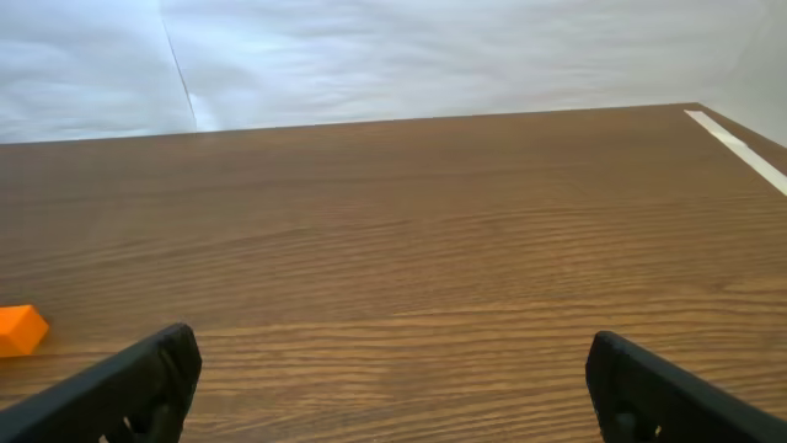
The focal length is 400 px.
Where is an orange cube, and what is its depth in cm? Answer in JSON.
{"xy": [19, 331], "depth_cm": 29.1}
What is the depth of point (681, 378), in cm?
7.5
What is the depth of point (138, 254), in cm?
38.5
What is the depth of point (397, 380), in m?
0.273
